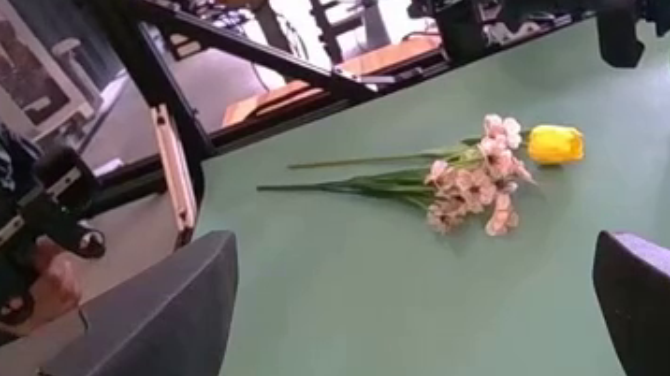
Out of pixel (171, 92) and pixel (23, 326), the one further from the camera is pixel (171, 92).
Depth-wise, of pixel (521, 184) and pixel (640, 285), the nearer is pixel (640, 285).
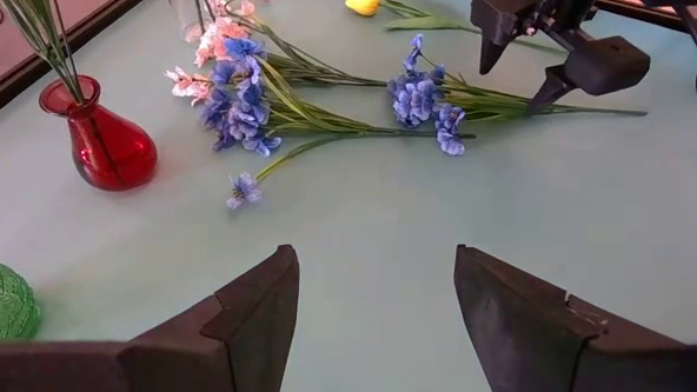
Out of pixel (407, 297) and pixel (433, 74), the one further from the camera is pixel (433, 74).
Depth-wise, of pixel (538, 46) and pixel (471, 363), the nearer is pixel (471, 363).
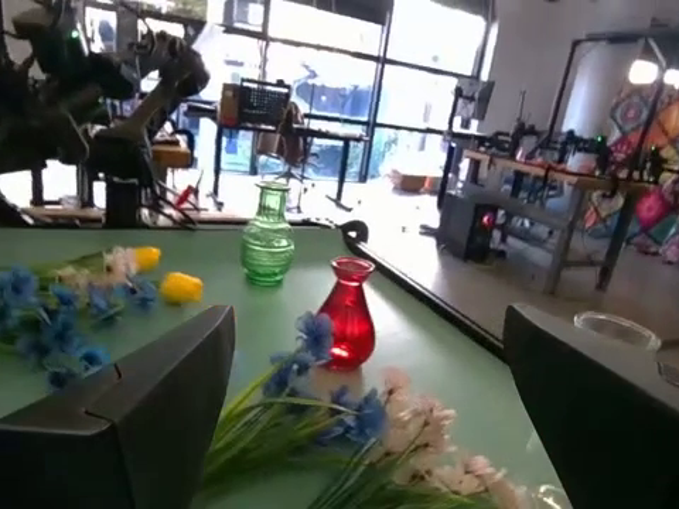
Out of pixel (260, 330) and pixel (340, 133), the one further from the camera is pixel (340, 133).
